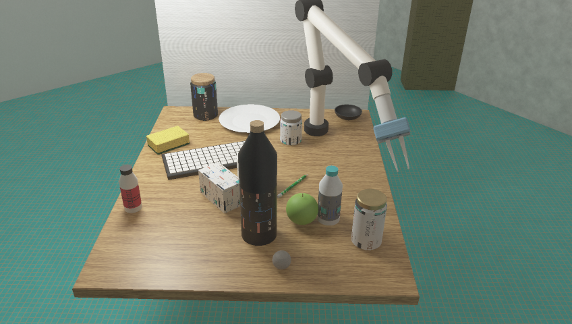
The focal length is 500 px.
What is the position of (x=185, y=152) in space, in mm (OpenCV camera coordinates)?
(-308, -30, 1550)

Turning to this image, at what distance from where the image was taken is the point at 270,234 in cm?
121.5

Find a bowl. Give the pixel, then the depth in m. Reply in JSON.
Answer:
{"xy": [348, 112], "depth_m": 1.819}

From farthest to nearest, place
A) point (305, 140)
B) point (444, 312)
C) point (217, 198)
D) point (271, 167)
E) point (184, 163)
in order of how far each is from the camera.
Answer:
point (444, 312) → point (305, 140) → point (184, 163) → point (217, 198) → point (271, 167)

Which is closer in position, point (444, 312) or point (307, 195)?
point (307, 195)

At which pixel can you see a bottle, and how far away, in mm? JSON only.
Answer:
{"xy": [330, 197], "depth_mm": 1241}

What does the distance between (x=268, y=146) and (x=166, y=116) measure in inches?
31.14

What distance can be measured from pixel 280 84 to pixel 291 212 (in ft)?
2.54

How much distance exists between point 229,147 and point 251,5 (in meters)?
0.53

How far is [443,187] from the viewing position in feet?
8.34

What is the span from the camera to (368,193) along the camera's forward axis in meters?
1.18

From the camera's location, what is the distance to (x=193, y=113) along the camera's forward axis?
177.0cm

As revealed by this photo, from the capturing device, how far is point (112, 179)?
8.417ft

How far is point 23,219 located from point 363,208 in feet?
5.84

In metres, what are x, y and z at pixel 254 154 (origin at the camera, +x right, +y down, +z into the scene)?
(-0.068, -0.015, 1.094)

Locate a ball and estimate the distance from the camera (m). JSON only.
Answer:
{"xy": [281, 260], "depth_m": 1.128}

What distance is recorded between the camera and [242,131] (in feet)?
5.46

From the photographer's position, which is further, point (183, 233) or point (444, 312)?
point (444, 312)

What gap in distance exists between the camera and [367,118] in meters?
1.79

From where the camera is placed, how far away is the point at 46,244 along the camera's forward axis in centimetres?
214.6
